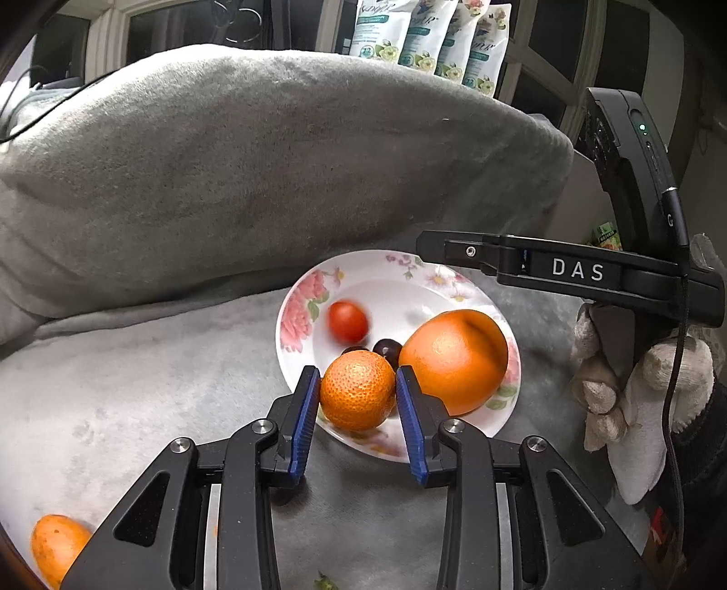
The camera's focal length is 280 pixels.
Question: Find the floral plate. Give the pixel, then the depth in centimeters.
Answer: (298, 313), 19.0 centimetres

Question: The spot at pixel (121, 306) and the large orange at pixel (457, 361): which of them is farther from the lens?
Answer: The spot at pixel (121, 306).

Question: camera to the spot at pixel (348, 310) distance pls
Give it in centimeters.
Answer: 19.0 centimetres.

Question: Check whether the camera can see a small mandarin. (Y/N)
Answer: Y.

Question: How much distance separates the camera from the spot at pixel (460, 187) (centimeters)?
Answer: 24.9 centimetres.

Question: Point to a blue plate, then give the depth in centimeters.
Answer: Blue plate not found.

